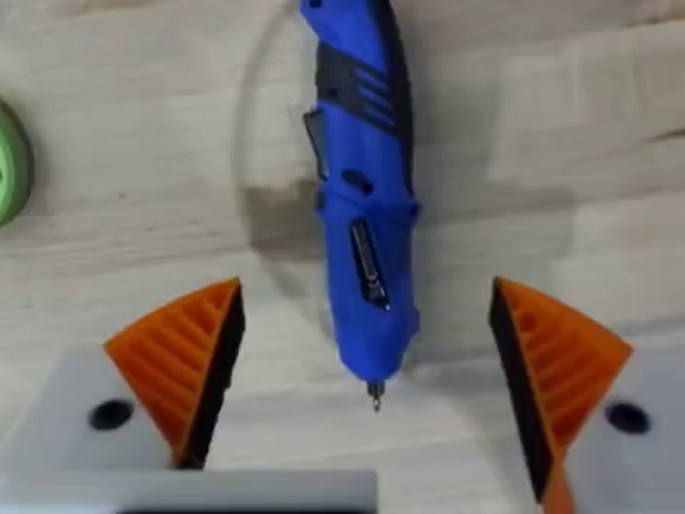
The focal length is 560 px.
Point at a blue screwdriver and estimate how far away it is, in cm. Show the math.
Location: (360, 117)
Endpoints: (317, 207), (416, 199)
Size in pixels = √((416 - 317)² + (207 - 199)²) = 99 px
Physical size ≈ 5.1 cm
Distance = focal length × physical size / size in pixels = 560 × 5.1 / 99 = 28.8 cm
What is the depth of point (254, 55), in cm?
29.7
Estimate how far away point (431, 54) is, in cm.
29.9
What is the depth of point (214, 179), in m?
0.316
